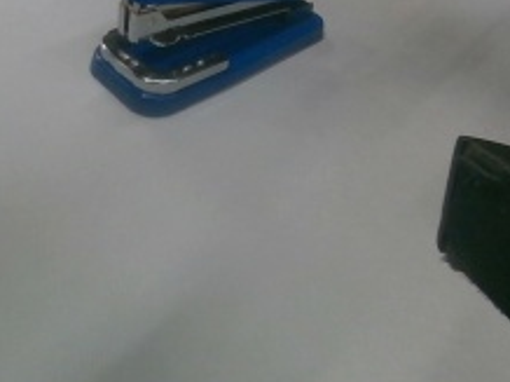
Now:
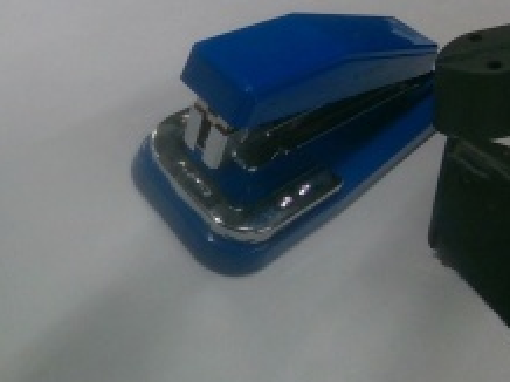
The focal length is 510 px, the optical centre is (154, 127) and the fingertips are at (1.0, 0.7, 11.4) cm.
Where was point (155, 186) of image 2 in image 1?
[104, 72]
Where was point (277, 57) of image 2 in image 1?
out of view
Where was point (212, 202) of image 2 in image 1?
[138, 69]
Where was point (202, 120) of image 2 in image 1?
[125, 12]
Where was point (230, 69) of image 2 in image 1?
out of view
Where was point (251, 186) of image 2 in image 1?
[164, 59]
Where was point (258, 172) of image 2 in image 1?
[167, 48]
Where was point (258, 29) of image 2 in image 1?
out of view
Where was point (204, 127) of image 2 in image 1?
[127, 16]
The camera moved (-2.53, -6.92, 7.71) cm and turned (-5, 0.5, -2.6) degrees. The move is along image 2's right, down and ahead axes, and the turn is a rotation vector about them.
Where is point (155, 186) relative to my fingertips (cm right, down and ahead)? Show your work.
Match in image 1: (104, 72)
Lens distortion: small
Corrected for the turn = (104, 72) rotated by (5, -0.5, 2.6) degrees = (102, 24)
Parallax in y = 24 − 186 = -162 px
Pixels from centre = 24 − 127 = -103 px
Depth = (focal length × move down − pixels from centre × move ahead) ÷ parallax = (510 × (-6.92) − (-103) × 7.71) ÷ (-162) = (-3529.2 − (-794.13)) ÷ (-162) = -2735.07 ÷ (-162) = 16.9 cm
Right of the camera = (x − centre x) × depth ÷ focal length = (155 − 154) × 16.9 ÷ 510 = 0.0 cm
Down from the camera = (y − centre y) × depth ÷ focal length = (186 − 127) × 16.9 ÷ 510 = 2.0 cm
Offset = (right, down, depth) − fingertips = (0.0, 2.0, 16.9) − (1.0, 0.7, 11.4) = (-1.0, 1.3, 5.5) cm
Would closing now pinch that exact spot? no
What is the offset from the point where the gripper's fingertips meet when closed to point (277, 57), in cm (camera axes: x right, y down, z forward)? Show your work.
Match in image 1: out of view, so can't triangulate
Depth ≈ 13.6 cm
Right of the camera = (x − centre x) × depth ÷ focal length = (277 − 154) × 13.6 ÷ 510 = 3.3 cm
Down from the camera = (y − centre y) × depth ÷ focal length = (57 − 127) × 13.6 ÷ 510 = -1.9 cm
Offset = (right, down, depth) − fingertips = (3.3, -1.9, 13.6) − (1.0, 0.7, 11.4) = (2.3, -2.6, 2.2) cm
Would closing now pinch that exact spot? no
